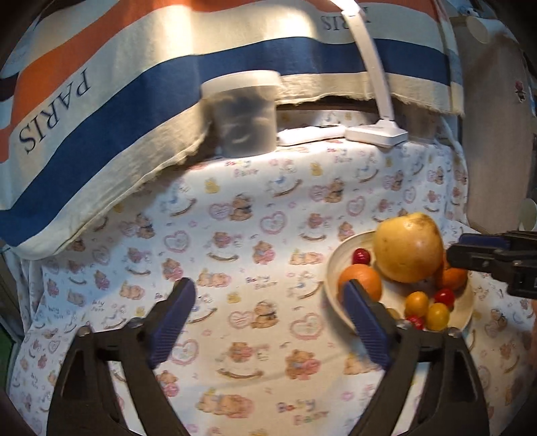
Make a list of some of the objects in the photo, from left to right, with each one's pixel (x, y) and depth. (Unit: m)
translucent plastic bucket: [242, 104], 0.212 m
red cherry tomato: [360, 255], 0.240 m
orange fruit: [369, 279], 0.171 m
round plate: [394, 294], 0.193 m
yellow cherry tomato: [417, 303], 0.152 m
red cherry tomato: [418, 322], 0.137 m

